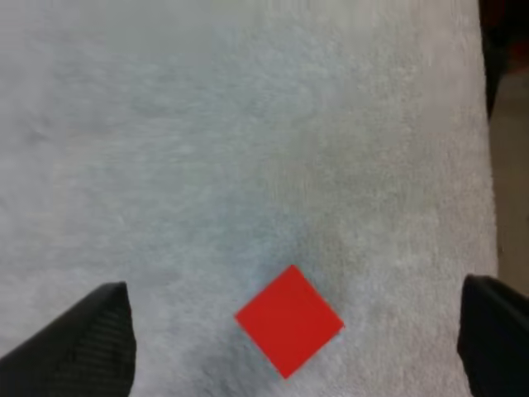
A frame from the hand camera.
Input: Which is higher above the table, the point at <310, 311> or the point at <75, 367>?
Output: the point at <75, 367>
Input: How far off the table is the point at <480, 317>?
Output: 225mm
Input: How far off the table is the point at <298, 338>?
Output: 75mm
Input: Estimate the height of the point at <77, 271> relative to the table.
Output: 0mm
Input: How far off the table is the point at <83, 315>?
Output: 232mm
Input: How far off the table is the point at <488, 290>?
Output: 226mm
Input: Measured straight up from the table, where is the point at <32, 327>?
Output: 0mm
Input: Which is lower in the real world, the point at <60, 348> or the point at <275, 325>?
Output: the point at <275, 325>
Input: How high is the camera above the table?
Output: 322mm
